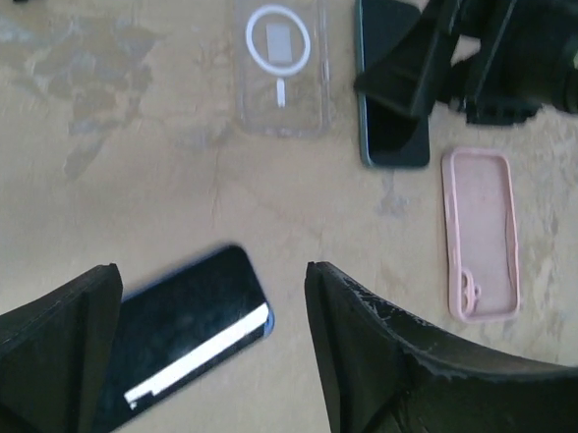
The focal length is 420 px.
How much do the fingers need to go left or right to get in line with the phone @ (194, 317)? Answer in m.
0.020 m to the left
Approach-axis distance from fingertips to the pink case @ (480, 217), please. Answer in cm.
16.6 cm
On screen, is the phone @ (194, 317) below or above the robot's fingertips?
below
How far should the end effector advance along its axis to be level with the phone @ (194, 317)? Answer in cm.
4.9 cm
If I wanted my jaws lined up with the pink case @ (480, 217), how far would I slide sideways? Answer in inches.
9.1 in to the right
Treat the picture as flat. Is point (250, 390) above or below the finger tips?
below
